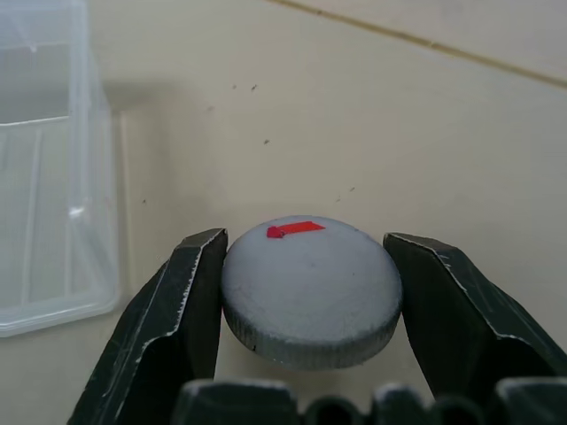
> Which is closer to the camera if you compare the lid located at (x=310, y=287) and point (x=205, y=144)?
Out of the lid located at (x=310, y=287) and point (x=205, y=144), closest to the camera is the lid located at (x=310, y=287).
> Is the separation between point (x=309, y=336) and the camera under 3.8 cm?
No.
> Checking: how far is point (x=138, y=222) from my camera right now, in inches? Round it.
From where the picture was taken, point (x=138, y=222) is about 6 in away.
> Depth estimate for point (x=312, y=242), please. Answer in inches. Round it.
The camera sees point (x=312, y=242) at a depth of 4 in.
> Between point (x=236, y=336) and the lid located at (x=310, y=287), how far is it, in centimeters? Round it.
As the crow flies, the lid located at (x=310, y=287) to point (x=236, y=336) is 2 cm.
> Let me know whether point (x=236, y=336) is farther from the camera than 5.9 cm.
Yes.
